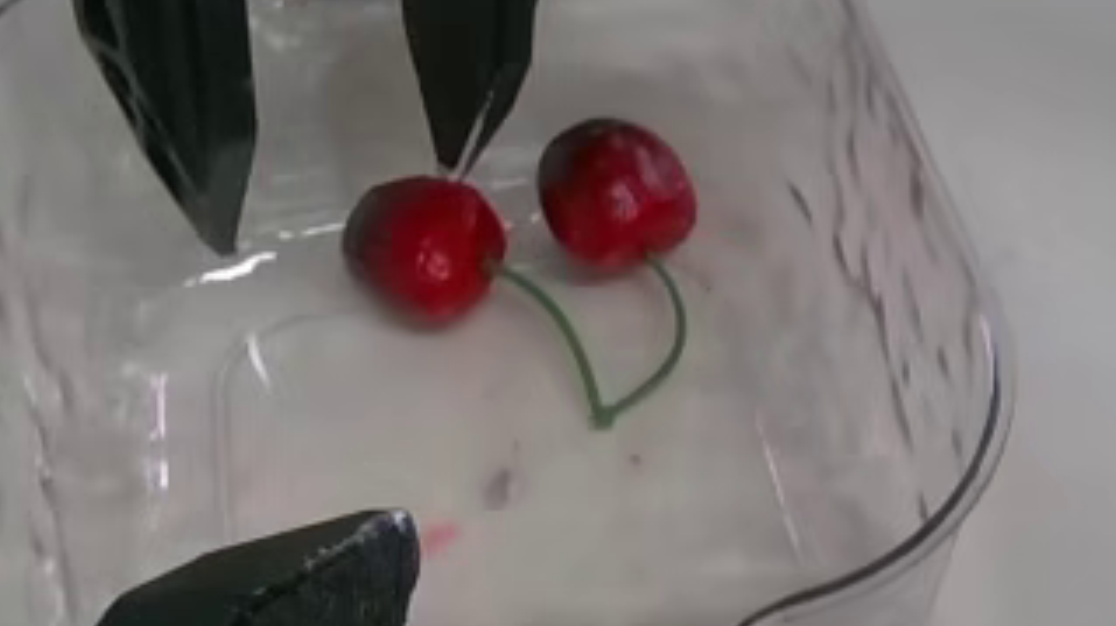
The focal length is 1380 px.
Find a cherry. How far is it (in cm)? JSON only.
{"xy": [425, 236], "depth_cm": 26.8}
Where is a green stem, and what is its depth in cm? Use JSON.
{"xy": [603, 410], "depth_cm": 27.2}
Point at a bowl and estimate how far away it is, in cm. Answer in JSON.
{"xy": [666, 596], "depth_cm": 25.3}
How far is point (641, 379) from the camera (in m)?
0.28
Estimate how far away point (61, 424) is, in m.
0.25
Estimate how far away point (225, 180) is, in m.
0.23
